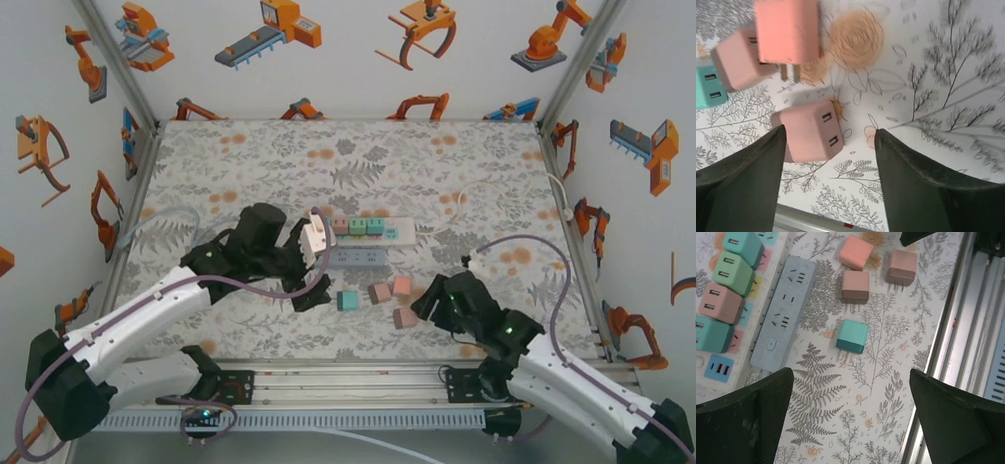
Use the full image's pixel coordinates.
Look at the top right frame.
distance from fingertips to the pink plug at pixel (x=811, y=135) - 2.4 cm
